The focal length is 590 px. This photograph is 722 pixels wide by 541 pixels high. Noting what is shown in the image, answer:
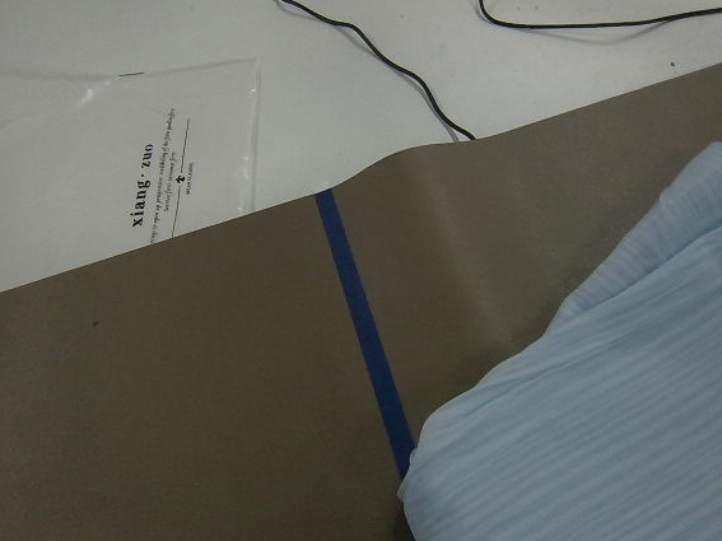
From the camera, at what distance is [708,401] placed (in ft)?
0.806

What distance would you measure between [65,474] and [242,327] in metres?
0.103

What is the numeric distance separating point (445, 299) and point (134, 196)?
1.002ft

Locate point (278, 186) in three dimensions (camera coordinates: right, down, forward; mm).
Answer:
(-65, -67, 472)

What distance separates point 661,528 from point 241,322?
205 mm

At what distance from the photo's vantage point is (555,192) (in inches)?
12.15

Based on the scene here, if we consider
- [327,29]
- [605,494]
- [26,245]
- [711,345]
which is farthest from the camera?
[327,29]

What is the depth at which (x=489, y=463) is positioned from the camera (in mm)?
234

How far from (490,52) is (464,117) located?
7.8 centimetres

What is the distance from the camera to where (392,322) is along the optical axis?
0.286 metres

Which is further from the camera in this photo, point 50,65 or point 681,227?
point 50,65

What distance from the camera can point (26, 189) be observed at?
500 millimetres

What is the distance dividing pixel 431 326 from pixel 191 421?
12.1 cm

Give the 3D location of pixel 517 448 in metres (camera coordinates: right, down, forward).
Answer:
(0.064, 0.072, 0.238)

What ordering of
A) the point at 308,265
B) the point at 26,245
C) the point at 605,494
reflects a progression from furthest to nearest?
the point at 26,245 > the point at 308,265 > the point at 605,494

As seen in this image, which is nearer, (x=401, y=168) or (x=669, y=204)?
(x=669, y=204)

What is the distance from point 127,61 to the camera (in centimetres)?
57.5

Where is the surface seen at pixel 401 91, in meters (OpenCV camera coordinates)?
(0.035, -0.153, 0.506)

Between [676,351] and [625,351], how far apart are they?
2.4 centimetres

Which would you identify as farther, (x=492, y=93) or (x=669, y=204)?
(x=492, y=93)

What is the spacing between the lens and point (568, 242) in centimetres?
29.4

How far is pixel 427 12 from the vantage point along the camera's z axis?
0.551m

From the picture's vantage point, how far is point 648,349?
10.10 inches
